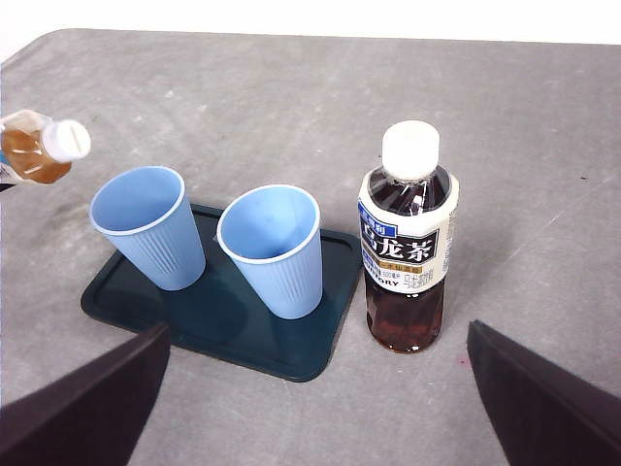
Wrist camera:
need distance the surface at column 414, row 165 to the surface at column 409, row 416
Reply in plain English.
My estimate is 21.2 cm.
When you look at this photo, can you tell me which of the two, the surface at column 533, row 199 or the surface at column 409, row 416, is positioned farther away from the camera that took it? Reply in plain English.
The surface at column 533, row 199 sits farther back.
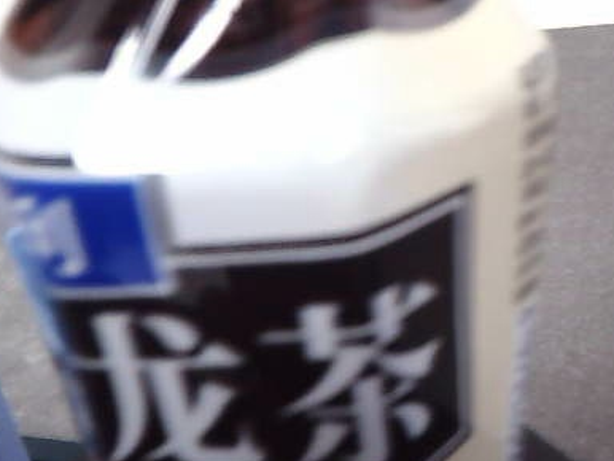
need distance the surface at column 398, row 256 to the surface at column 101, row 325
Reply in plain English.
My estimate is 2.6 cm.
